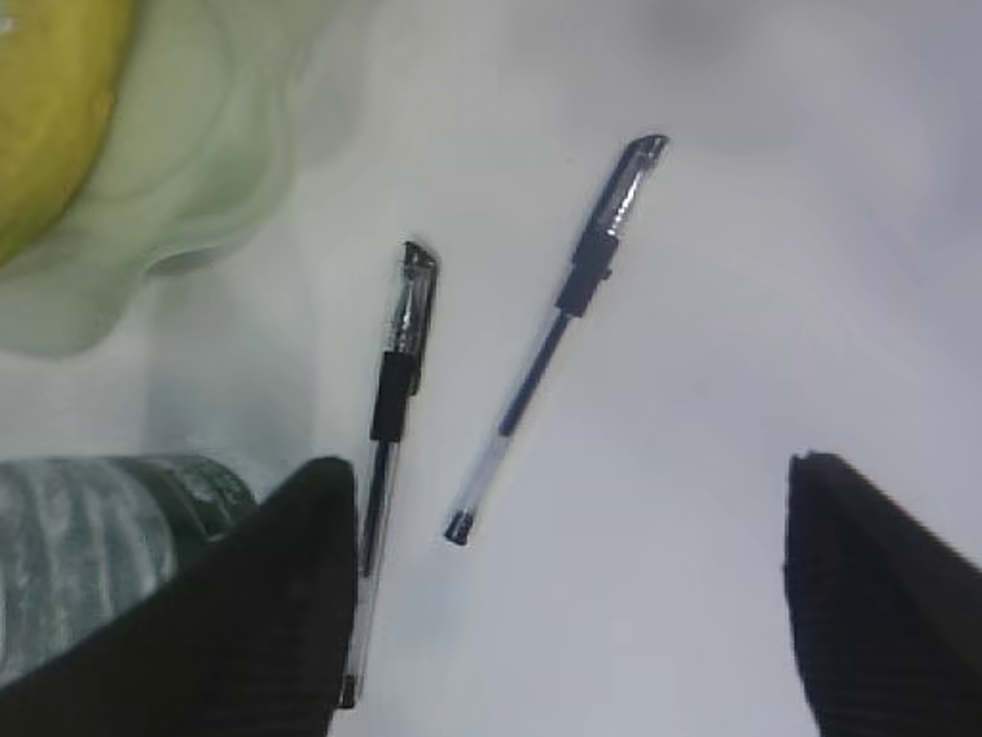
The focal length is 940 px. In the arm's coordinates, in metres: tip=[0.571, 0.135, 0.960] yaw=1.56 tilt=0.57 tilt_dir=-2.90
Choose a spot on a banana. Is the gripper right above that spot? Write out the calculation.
Banana: pixel (25, 148)
Where the gripper would land: (652, 481)
Gap right in the image ≈ -0.209 m
Gap up in the image ≈ 0.109 m
Image right, in the arm's axes = (cos(yaw), sin(yaw)) = (cos(1.56), sin(1.56)) = (0.011, 1.000)
Image up, in the arm's axes = (-sin(yaw), cos(yaw)) = (-1.000, 0.011)
Move = gap right · image right + gap up · image up = -0.209 · (0.011, 1.000) + 0.109 · (-1.000, 0.011) = (-0.111, -0.208) m
New position = tip + move = (0.571, 0.135) + (-0.111, -0.208) = (0.460, -0.073) m
Distance to move = √((-0.111)² + (-0.208)²) = 0.236 m
Lined up (within 0.02 m)? 0.236 ≥ 0.02, so no
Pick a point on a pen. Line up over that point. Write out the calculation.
Pen: pixel (603, 228)
Where the gripper would land: (652, 481)
Gap right in the image ≈ -0.016 m
Gap up in the image ≈ 0.084 m
Image right, in the arm's axes = (cos(yaw), sin(yaw)) = (cos(1.56), sin(1.56)) = (0.011, 1.000)
Image up, in the arm's axes = (-sin(yaw), cos(yaw)) = (-1.000, 0.011)
Move = gap right · image right + gap up · image up = -0.016 · (0.011, 1.000) + 0.084 · (-1.000, 0.011) = (-0.084, -0.015) m
New position = tip + move = (0.571, 0.135) + (-0.084, -0.015) = (0.487, 0.120) m
Distance to move = √((-0.084)² + (-0.015)²) = 0.085 m
Lined up already (within 0.02 m)? 0.085 ≥ 0.02, so no
